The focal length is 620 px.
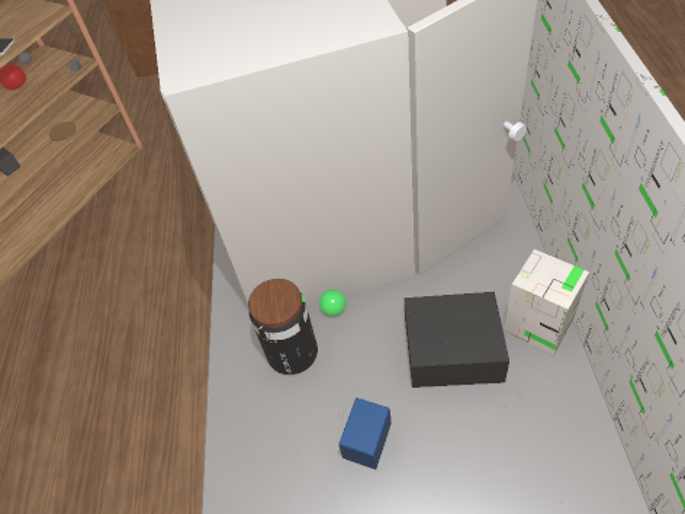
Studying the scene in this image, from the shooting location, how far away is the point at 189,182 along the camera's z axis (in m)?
2.130

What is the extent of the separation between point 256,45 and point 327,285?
419mm

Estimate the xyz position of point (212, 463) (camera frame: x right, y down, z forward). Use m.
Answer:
(-0.183, 0.290, 0.868)

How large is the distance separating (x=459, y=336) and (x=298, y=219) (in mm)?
277

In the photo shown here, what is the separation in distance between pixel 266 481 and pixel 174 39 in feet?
1.920

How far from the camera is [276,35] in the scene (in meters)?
0.694

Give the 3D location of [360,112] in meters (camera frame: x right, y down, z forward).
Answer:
(0.022, -0.173, 0.736)

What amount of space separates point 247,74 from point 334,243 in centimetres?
32.3

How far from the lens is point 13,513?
1487 mm

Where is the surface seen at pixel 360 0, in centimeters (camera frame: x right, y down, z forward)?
(2.1, -30.1, 71.8)

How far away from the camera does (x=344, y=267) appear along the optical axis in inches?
37.89

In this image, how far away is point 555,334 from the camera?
2.871 ft

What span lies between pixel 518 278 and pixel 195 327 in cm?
113.6

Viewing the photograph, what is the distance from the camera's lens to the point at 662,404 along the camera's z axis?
108.0cm

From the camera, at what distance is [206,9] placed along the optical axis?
74.8cm

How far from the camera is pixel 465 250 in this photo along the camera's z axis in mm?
1047

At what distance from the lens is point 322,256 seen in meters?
0.926
